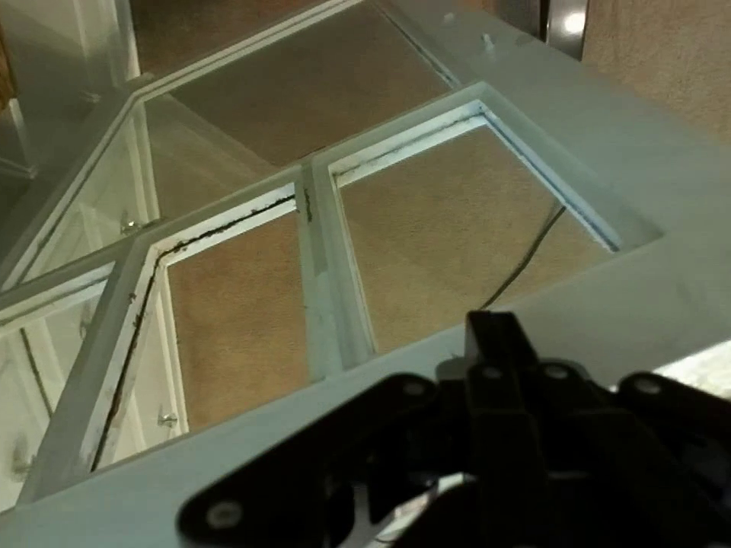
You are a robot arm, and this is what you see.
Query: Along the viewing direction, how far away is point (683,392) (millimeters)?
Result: 115 millimeters, roughly.
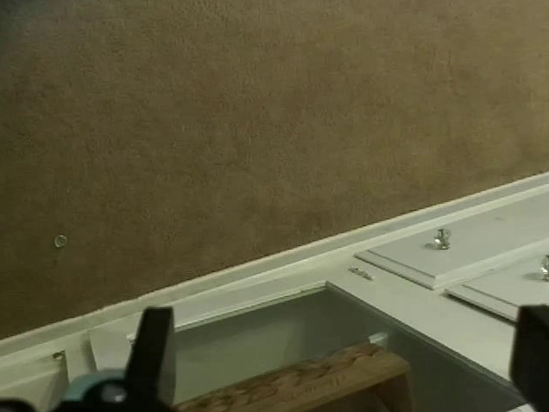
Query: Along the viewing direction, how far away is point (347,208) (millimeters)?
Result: 1267 millimeters, roughly.
